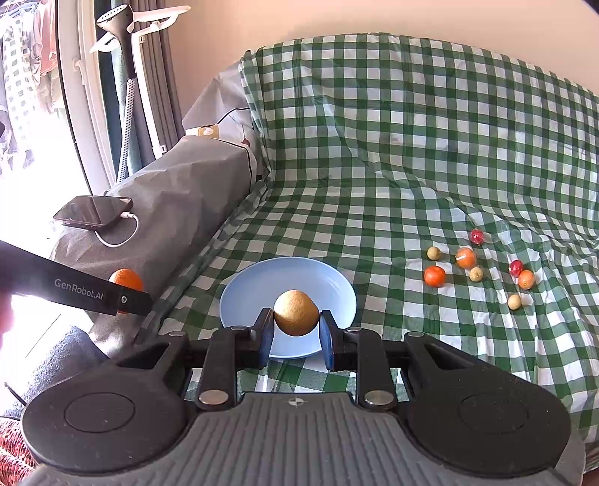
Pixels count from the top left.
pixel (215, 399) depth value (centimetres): 5.7
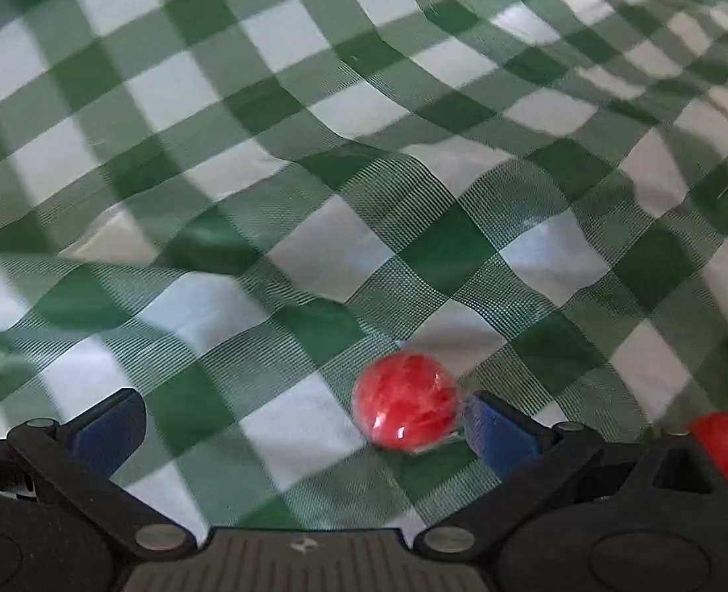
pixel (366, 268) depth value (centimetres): 16.6
